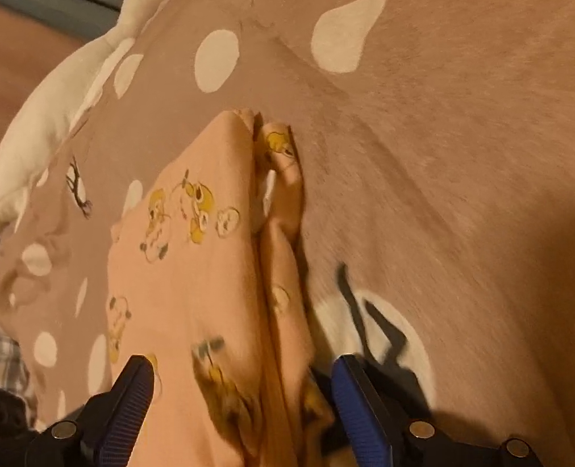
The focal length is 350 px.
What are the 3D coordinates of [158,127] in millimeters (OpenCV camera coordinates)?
(-132, -114, 340)

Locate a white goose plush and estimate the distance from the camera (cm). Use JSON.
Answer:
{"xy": [76, 81], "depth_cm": 53.1}

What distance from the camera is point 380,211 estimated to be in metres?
0.113

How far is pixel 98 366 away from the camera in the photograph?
0.917 ft

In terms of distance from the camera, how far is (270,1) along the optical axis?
244mm

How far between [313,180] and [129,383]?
0.101 metres

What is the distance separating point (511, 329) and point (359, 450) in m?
0.051

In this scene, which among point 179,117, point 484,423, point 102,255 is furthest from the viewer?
point 102,255

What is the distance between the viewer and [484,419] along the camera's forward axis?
6.8cm

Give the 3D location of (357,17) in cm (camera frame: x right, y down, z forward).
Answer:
(4.1, -11.8, 16.4)

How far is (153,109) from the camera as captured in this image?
345mm

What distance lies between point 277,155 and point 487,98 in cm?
9.4

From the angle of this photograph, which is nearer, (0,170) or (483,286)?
(483,286)

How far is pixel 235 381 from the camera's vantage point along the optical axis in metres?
0.100

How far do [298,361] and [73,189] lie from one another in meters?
0.490

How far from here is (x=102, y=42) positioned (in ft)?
1.873

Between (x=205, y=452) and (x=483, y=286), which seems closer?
(x=483, y=286)

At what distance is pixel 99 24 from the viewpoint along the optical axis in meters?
0.822
